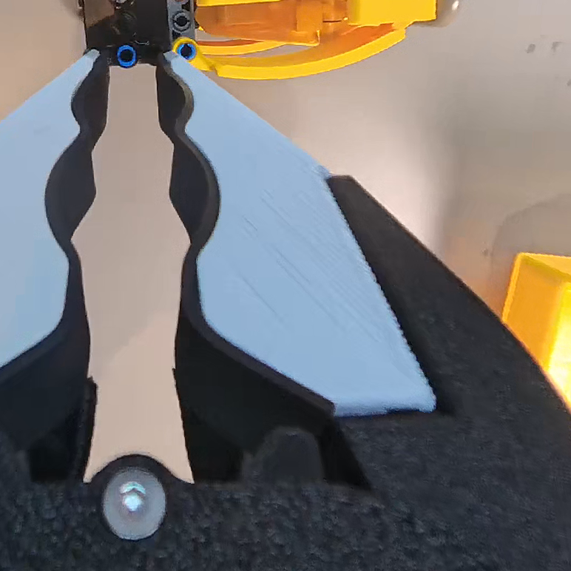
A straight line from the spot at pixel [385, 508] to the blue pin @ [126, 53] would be 0.131 metres long.
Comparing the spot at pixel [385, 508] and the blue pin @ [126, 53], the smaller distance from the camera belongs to the spot at pixel [385, 508].
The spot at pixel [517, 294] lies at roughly 0.318 metres from the camera.
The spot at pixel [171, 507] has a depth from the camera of 0.058 metres.
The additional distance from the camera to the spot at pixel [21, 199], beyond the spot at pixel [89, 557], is 0.029 metres.
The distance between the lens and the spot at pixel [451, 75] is 0.292 metres.
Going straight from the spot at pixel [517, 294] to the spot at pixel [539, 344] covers 0.024 metres.
